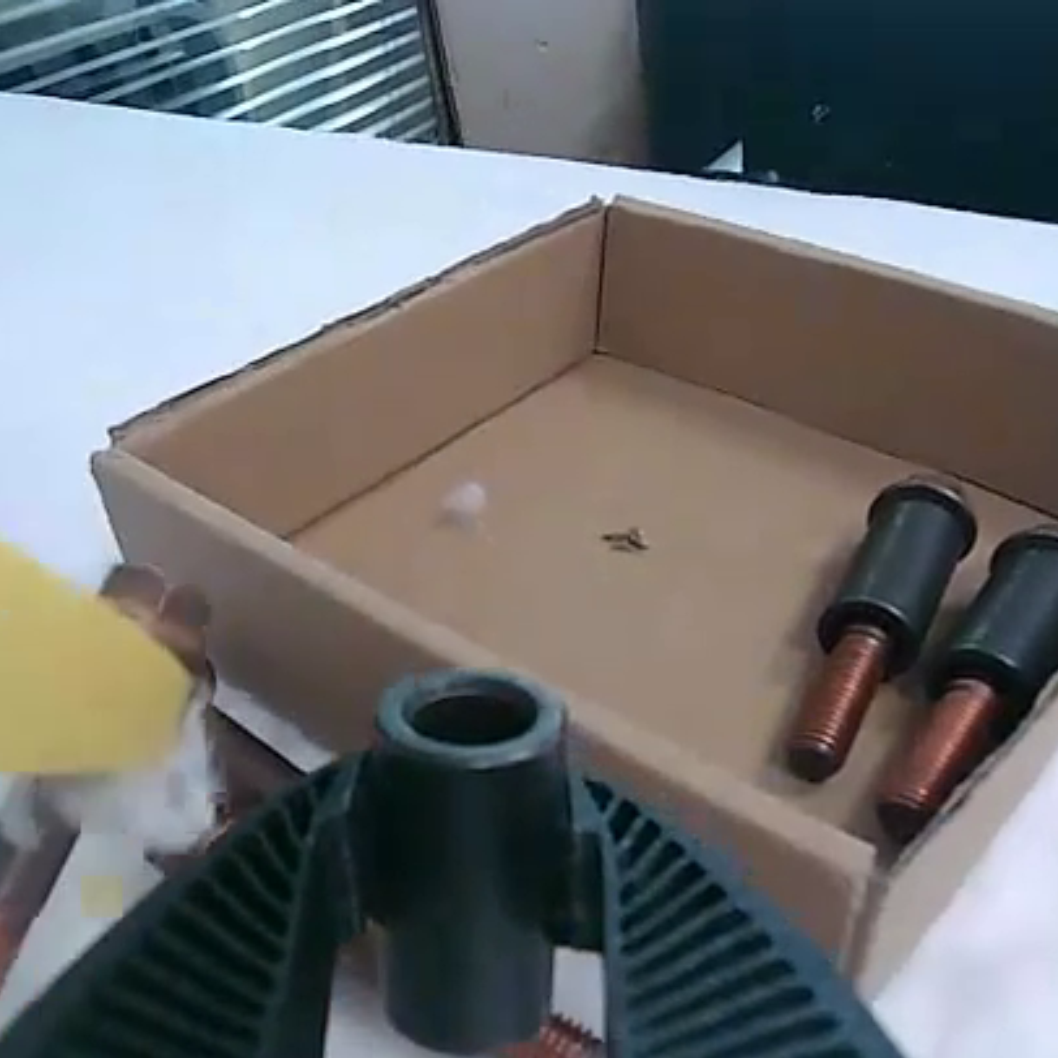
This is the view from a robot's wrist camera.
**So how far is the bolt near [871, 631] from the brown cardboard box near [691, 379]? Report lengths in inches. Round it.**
5

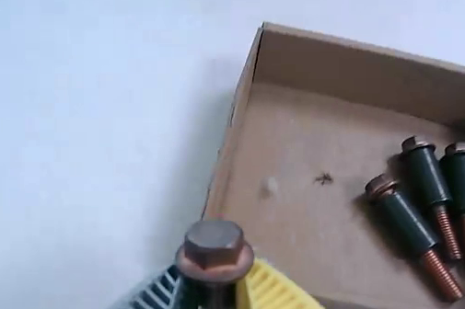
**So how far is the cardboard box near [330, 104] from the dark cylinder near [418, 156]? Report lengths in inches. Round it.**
3

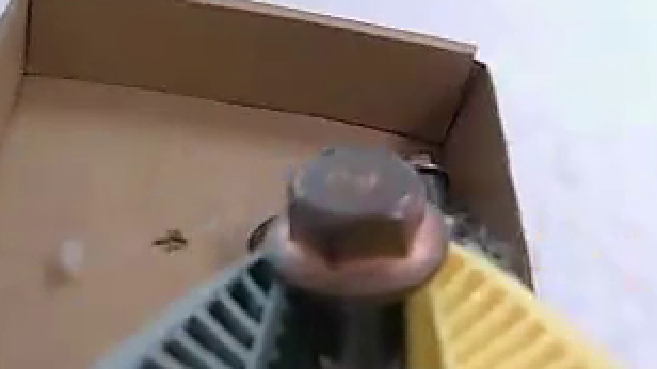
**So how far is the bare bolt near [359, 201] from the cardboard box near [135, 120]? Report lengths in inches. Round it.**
10

